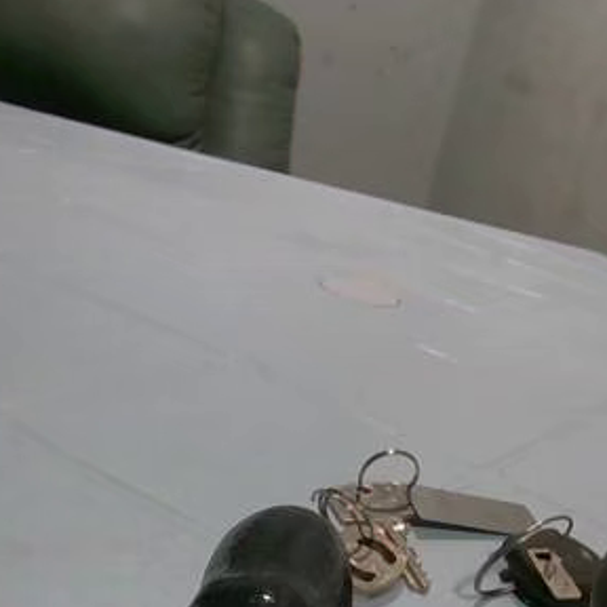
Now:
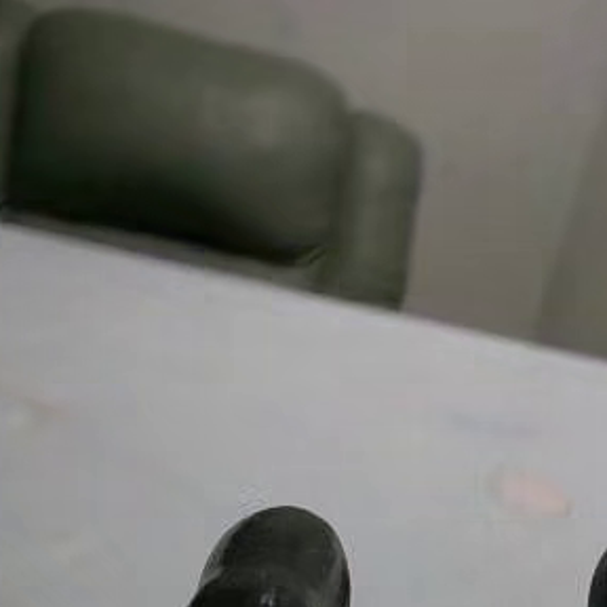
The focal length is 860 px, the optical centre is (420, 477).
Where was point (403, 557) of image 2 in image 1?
[224, 315]
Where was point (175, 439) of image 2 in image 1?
[2, 220]
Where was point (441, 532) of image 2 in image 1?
[267, 304]
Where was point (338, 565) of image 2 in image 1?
on the gripper
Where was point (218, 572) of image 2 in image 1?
on the gripper
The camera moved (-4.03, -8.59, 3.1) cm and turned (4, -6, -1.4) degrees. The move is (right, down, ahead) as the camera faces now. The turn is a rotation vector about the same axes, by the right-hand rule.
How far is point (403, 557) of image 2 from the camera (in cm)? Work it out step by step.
Same point in image 1: (224, 315)
Lens distortion: small
Without the rotation = (224, 315) rotated by (-4, 6, 1.4) degrees = (322, 375)
Disparity in y = 375 - 557 = -182 px
Pixels from centre = 375 - 477 = -102 px
Depth = (focal length * move down - pixels from centre * move ahead) / disparity = (860 * (-8.59) - (-102) * 3.1) / (-182) = (-7387.4 - (-316.2)) / (-182) = -7071.2 / (-182) = 38.9 cm
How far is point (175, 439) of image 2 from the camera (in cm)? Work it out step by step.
Same point in image 1: (2, 220)
Lens distortion: small
Without the rotation = (2, 220) rotated by (-4, 6, 1.4) degrees = (120, 285)
Disparity in y = 285 - 439 = -154 px
Pixels from centre = 285 - 477 = -192 px
Depth = (focal length * move down - pixels from centre * move ahead) / disparity = (860 * (-8.59) - (-192) * 3.1) / (-154) = (-7387.4 - (-595.2)) / (-154) = -6792.2 / (-154) = 44.1 cm
